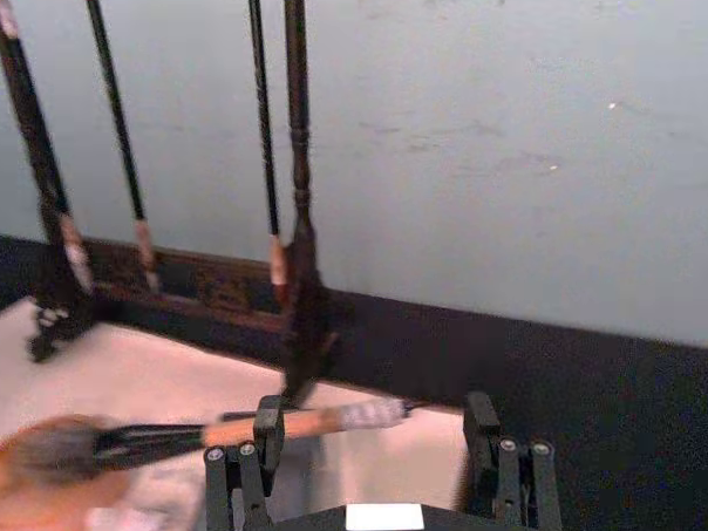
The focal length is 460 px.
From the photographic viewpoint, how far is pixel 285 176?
0.502 m

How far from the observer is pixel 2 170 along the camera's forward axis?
2.208 feet

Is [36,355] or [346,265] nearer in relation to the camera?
[36,355]

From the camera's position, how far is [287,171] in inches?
19.61

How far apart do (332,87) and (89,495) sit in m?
0.377

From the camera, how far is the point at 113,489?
0.286 metres

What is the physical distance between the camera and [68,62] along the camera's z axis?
54.1 cm

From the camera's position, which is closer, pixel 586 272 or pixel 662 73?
pixel 662 73

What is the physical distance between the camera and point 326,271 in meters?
0.535

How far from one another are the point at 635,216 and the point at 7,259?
0.767 meters

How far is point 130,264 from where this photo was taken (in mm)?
401

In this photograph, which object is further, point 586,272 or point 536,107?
point 586,272

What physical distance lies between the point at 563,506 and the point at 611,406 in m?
0.101

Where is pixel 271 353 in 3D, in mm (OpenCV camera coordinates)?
(-75, 80, 420)

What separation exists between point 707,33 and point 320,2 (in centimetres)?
30.2

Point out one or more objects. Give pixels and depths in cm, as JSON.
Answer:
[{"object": "brush", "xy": [298, 428], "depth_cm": 24.5}]

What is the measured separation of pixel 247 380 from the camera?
15.34 inches

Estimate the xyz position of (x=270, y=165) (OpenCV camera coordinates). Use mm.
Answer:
(-55, -65, 302)
